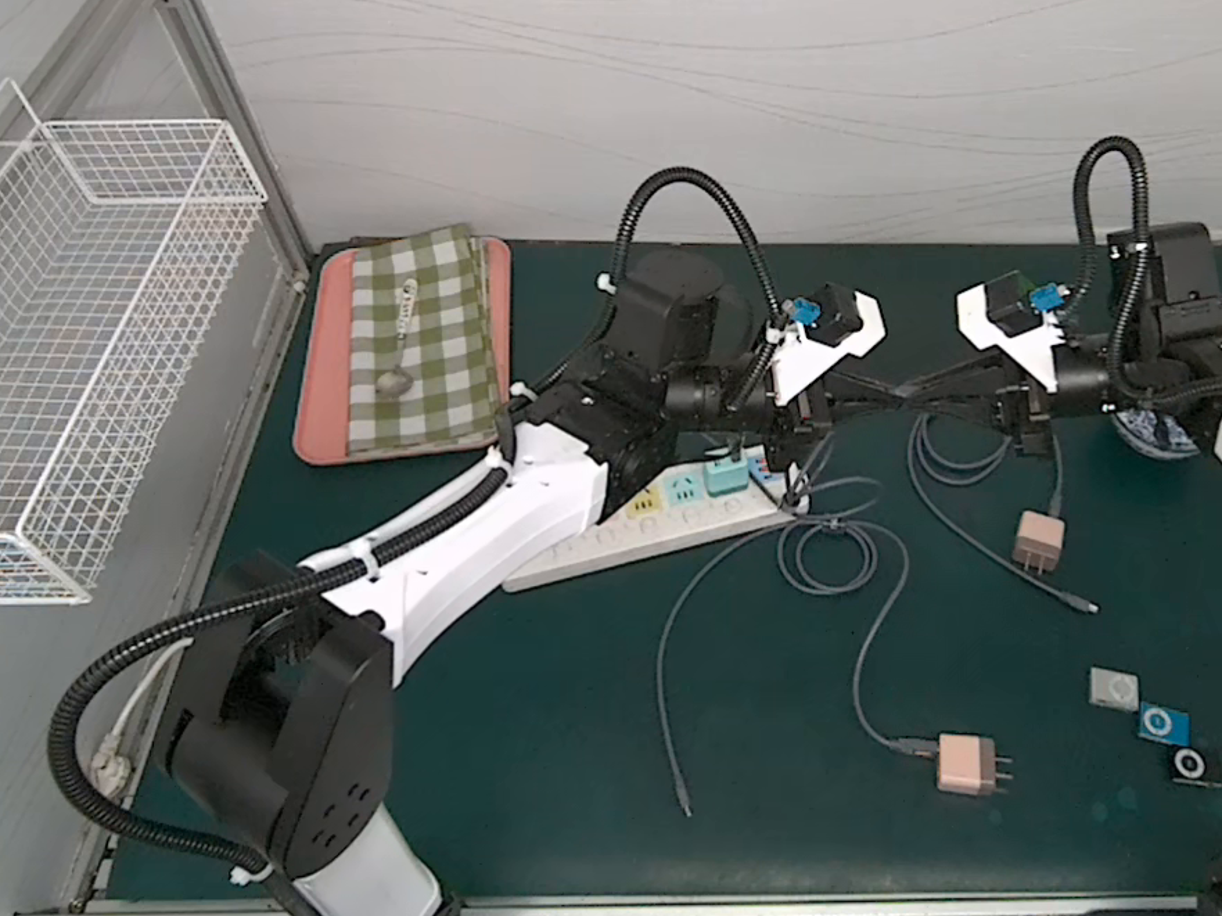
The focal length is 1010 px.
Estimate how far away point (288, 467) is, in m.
1.04
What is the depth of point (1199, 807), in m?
0.83
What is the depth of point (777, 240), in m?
1.23
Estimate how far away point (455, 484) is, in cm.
54.9
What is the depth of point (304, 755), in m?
0.45
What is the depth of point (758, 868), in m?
0.80
